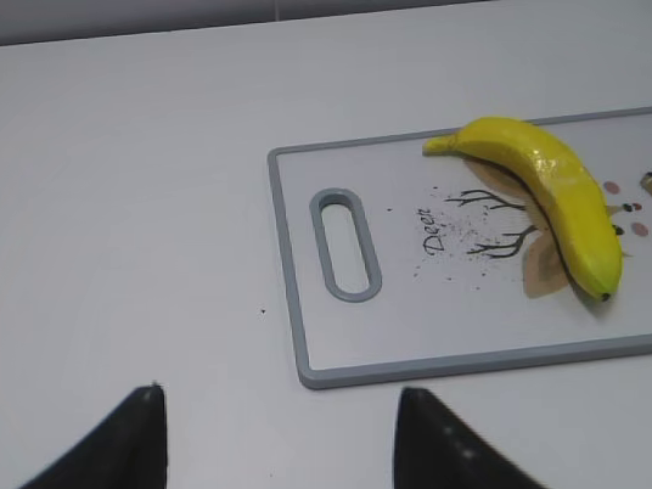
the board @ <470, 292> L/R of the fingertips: Right
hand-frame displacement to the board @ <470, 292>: Right: 13.2 cm, down: 8.2 cm and forward: 27.6 cm
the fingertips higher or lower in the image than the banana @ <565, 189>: Lower
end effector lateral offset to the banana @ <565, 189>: Right: 20.4 cm
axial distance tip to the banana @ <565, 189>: 31.9 cm
